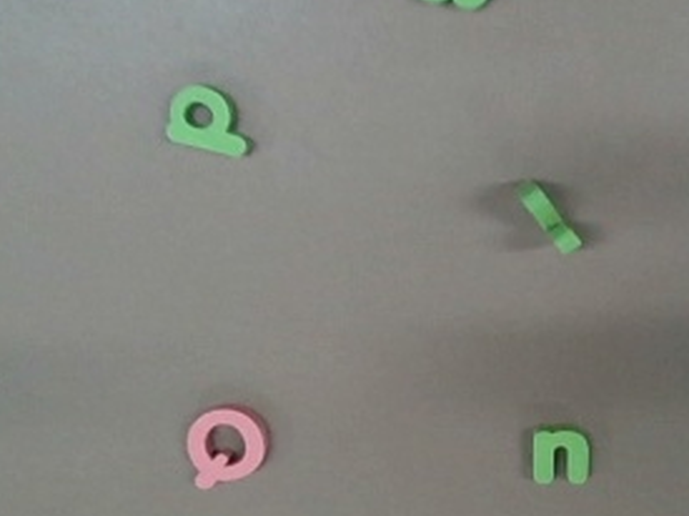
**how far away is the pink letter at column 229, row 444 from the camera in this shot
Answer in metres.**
0.425 metres from the camera.

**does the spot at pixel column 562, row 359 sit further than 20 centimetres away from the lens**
yep

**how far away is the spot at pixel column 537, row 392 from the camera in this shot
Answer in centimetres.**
I'd estimate 40.7 centimetres.

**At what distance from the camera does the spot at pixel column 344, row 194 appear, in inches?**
Approximately 15.7 inches.

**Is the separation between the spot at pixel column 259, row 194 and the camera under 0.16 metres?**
nope

